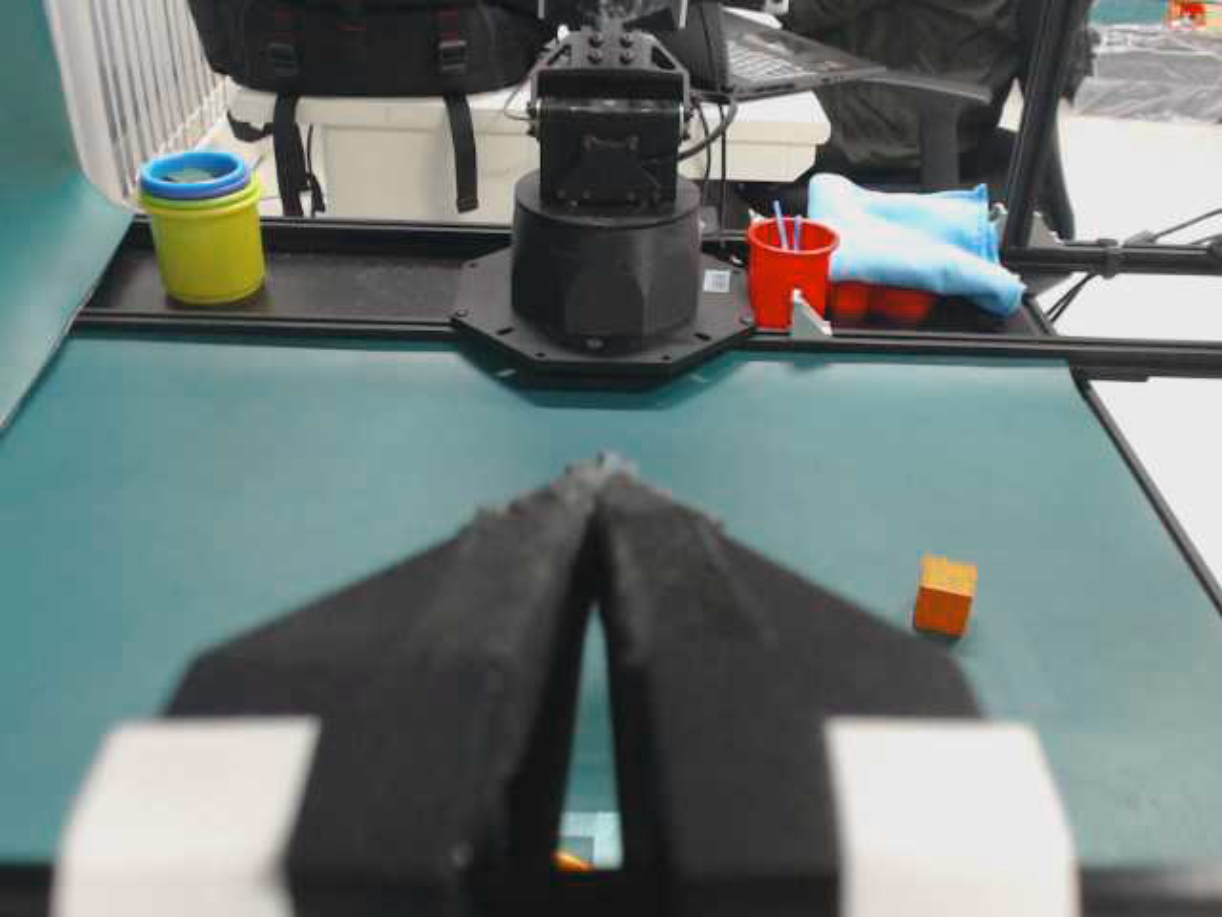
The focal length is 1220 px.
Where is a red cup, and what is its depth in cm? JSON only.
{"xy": [793, 268], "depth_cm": 81.6}
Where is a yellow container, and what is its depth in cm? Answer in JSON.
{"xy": [203, 230], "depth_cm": 83.3}
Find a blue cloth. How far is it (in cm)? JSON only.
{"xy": [907, 241], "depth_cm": 88.0}
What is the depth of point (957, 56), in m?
1.855
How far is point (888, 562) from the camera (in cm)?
63.1
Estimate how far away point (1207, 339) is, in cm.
84.5
